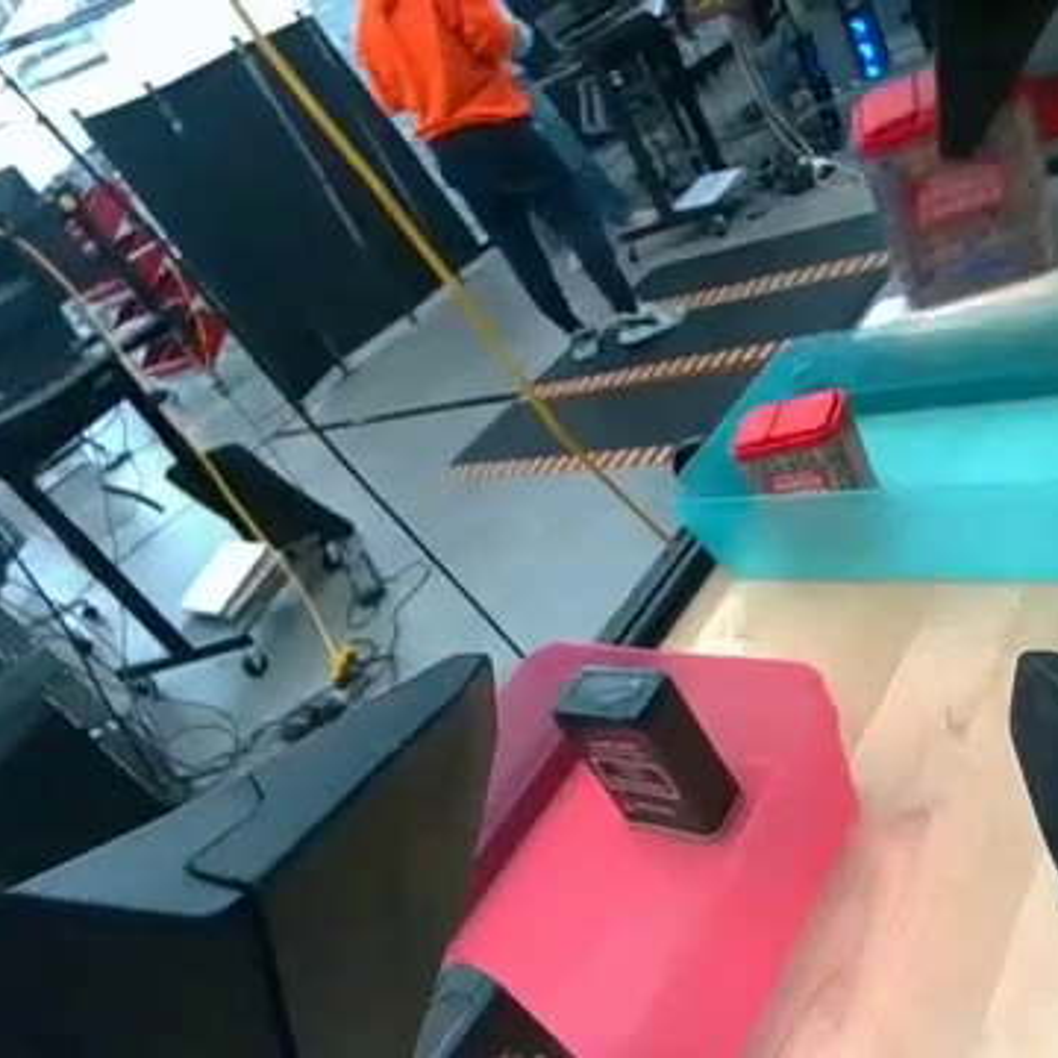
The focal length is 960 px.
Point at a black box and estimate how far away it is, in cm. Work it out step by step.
Position in the image: (624, 715)
Opposite edges: (589, 667), (712, 836)
Size in pixels = √((712 - 589)² + (836 - 667)²) = 209 px
Physical size ≈ 9.5 cm
Depth = focal length × physical size / size in pixels = 960 × 9.5 / 209 = 43.6 cm
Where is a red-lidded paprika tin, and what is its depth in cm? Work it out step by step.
Position in the image: (800, 454)
Opposite edges: (737, 463), (858, 435)
Size in pixels = √((858 - 737)² + (463 - 435)²) = 124 px
Physical size ≈ 7.1 cm
Depth = focal length × physical size / size in pixels = 960 × 7.1 / 124 = 55.0 cm
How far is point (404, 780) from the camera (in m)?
0.08
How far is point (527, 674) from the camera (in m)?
0.50
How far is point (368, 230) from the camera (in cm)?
576.3
